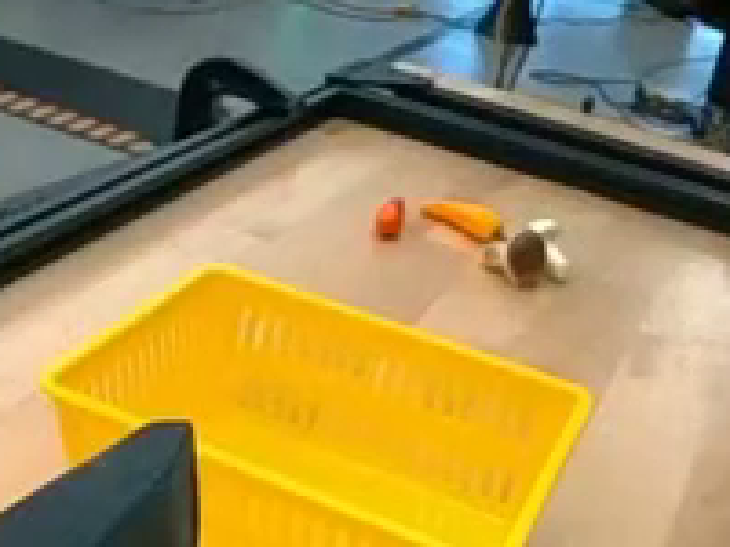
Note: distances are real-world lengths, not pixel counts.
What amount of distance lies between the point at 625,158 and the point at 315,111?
21.4 centimetres

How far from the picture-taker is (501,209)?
0.715 m

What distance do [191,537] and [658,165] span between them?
73.8 centimetres

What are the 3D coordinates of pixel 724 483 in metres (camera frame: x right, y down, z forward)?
(0.146, 0.085, 0.480)

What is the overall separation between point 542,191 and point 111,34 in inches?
126.84

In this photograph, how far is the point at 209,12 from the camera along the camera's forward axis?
4.190m

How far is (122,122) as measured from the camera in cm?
309.4

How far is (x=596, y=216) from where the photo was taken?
2.395 ft

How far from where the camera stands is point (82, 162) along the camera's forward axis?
2.802m

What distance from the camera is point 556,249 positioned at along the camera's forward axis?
0.674 metres

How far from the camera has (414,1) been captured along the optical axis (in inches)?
183.90

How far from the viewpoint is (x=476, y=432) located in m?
0.419

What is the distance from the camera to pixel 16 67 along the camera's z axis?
3.350m

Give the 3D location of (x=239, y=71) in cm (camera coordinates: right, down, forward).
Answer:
(-8.1, -13.0, 76.3)

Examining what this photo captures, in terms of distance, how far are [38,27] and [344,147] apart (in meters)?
3.187

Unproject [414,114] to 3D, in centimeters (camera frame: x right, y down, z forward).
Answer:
(3.4, -10.8, 80.7)

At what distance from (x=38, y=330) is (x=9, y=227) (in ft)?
0.225
